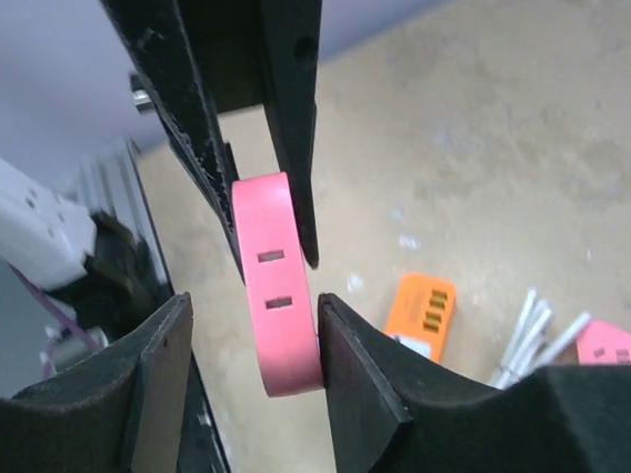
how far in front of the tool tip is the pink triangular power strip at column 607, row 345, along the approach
Roughly 9.2 centimeters ahead of the tips.
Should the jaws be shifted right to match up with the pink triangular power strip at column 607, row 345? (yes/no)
yes
